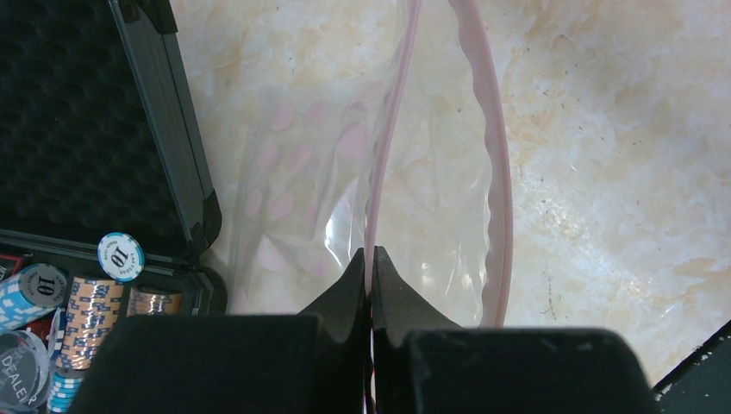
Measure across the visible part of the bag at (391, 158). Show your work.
Actual span ≈ 23.7 cm
Edge pixels: (245, 151), (507, 165)
Span in pixels = √((507 - 245)² + (165 - 151)²) = 262 px
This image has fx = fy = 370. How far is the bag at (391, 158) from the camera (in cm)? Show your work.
Depth = focal length × actual span / span in pixels = 370 × 23.7 / 262 = 33.5 cm
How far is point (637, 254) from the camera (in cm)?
29.4
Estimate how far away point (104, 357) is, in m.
0.032
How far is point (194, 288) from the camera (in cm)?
29.0
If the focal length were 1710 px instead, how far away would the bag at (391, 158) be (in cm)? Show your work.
Depth = focal length × actual span / span in pixels = 1710 × 23.7 / 262 = 154.7 cm
